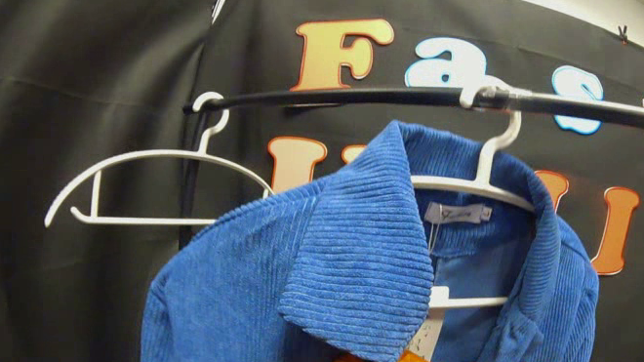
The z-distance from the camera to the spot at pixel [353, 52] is 30.8 in.
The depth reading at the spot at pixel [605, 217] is 22.6 in.
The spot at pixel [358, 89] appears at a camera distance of 10.4 in.
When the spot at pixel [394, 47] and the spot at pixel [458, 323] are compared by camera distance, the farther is the spot at pixel [394, 47].
